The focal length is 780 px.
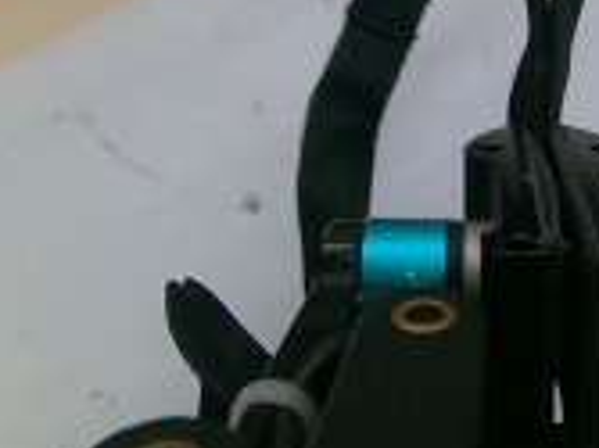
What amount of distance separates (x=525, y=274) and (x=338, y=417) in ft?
0.089

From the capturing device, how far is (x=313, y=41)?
0.803ft

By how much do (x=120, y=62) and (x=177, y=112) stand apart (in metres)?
0.030

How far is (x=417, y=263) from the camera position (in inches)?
3.21

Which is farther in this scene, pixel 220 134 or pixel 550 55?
pixel 220 134

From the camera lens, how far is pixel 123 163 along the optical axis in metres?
0.235

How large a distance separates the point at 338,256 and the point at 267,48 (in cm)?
17.3

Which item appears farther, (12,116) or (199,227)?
(12,116)

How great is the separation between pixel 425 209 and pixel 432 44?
5.9cm

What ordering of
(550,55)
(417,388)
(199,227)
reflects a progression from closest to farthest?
(417,388)
(550,55)
(199,227)

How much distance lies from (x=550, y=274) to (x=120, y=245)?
6.39 inches

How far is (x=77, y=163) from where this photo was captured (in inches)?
9.38

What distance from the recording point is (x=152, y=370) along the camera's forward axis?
203mm

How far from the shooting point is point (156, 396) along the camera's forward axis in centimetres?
19.9

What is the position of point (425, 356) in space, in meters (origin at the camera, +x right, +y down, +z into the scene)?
(0.010, 0.011, 0.064)

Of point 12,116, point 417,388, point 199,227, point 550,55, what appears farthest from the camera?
point 12,116

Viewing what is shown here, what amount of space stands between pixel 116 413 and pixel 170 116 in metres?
0.087

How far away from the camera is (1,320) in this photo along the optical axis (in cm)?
21.7

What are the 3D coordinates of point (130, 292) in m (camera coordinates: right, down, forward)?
(-0.041, 0.017, 0.214)

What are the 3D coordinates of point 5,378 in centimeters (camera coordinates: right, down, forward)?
(-6.9, 3.6, 21.0)

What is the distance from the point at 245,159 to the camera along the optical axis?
0.748 feet

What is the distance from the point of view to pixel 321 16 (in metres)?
0.250

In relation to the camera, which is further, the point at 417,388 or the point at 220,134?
the point at 220,134
